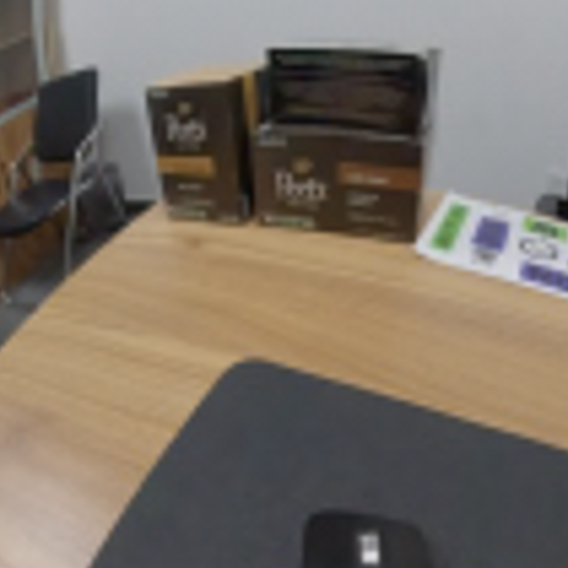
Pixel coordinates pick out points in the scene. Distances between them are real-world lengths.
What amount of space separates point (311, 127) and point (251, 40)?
1.45 m

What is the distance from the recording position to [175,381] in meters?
0.30

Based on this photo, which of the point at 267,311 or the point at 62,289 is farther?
the point at 62,289

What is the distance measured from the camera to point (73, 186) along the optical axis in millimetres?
1666

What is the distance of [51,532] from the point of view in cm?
21.9

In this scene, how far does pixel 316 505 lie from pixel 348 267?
0.21 metres

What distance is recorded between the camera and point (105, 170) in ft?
6.56

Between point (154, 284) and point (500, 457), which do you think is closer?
point (500, 457)

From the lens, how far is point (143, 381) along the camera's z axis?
1.008 feet

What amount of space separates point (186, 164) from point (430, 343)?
0.921 ft

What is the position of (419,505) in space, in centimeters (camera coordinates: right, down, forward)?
(6.6, 10.9, 20.9)

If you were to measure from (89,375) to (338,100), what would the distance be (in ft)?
0.92

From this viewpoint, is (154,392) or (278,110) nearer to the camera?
(154,392)

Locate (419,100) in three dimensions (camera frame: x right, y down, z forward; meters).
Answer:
(0.095, -0.148, 0.339)

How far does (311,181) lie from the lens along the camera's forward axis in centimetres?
40.8

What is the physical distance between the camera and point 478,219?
1.465ft

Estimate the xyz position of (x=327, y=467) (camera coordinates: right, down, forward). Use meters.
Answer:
(0.021, 0.096, 0.235)

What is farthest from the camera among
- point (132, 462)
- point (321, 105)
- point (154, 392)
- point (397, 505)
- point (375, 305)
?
point (321, 105)

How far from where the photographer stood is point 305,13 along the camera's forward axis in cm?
145.5

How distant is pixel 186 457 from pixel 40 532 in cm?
10.3

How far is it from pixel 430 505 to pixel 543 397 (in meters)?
0.11

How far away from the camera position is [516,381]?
27.2 cm

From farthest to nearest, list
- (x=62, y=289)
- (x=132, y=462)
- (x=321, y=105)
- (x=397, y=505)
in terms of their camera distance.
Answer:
(x=62, y=289)
(x=321, y=105)
(x=132, y=462)
(x=397, y=505)
